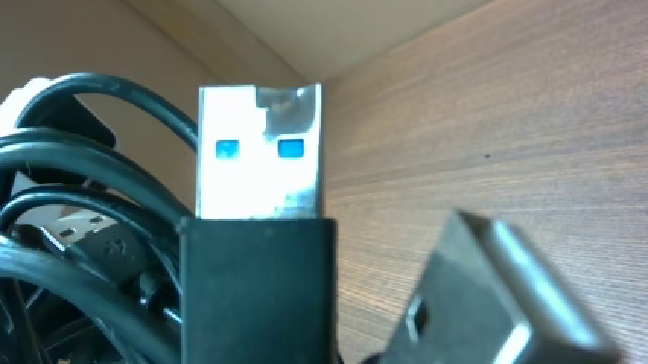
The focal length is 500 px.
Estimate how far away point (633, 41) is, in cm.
33.9
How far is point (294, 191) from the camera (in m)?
0.085
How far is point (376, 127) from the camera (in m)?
0.611
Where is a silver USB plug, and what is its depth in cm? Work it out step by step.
Location: (260, 122)
Endpoints: (198, 151), (321, 151)
Size in the image = 321 − 198 = 123 px
Physical size ≈ 2.2 cm
Depth = focal length × physical size / size in the image = 500 × 2.2 / 123 = 8.9 cm
